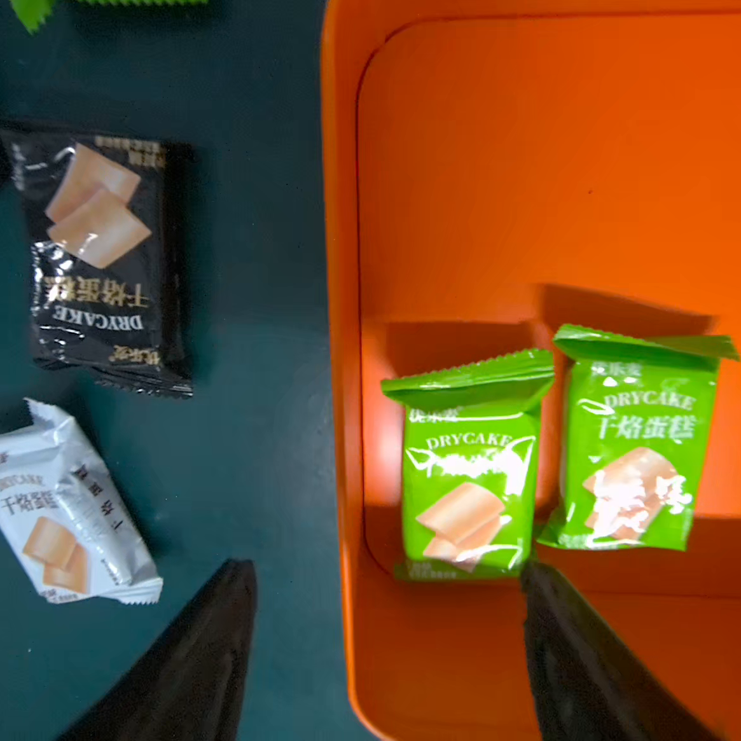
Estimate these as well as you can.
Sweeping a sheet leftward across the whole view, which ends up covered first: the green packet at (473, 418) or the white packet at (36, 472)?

the green packet

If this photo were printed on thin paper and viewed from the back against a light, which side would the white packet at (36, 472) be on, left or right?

right

